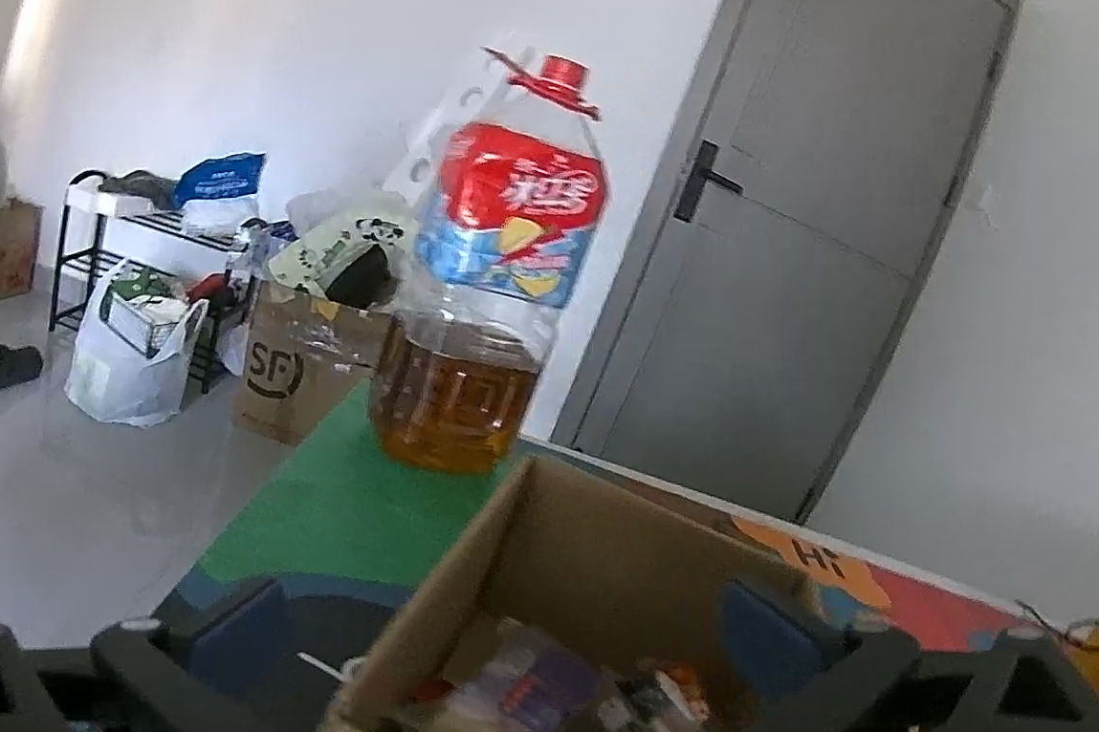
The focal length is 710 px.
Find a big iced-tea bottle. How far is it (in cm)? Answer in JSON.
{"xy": [518, 194], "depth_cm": 42.1}
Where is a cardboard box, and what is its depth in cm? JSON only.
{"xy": [312, 350], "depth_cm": 171.1}
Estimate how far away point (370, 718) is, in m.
0.194
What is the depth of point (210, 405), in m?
1.863
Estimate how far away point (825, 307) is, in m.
1.886
